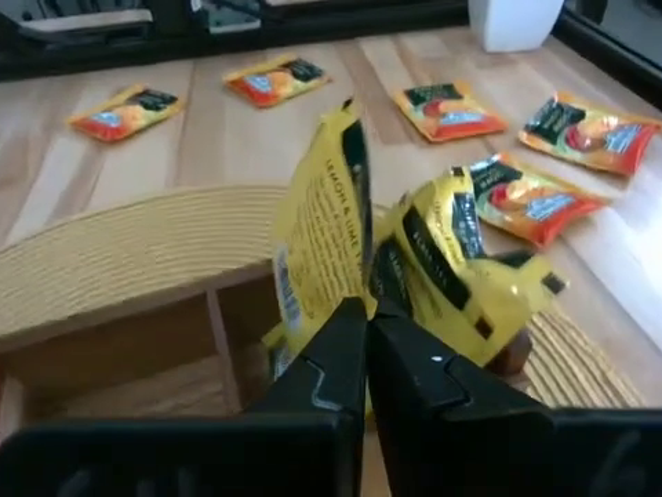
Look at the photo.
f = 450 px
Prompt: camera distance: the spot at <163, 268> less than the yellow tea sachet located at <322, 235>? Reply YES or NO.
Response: NO

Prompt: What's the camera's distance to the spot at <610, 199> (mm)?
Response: approximately 252 mm

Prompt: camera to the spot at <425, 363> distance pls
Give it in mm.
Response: approximately 72 mm

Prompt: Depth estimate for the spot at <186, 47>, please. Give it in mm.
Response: approximately 434 mm

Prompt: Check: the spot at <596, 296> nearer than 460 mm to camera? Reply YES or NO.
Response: YES

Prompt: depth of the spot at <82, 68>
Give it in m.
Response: approximately 0.431 m

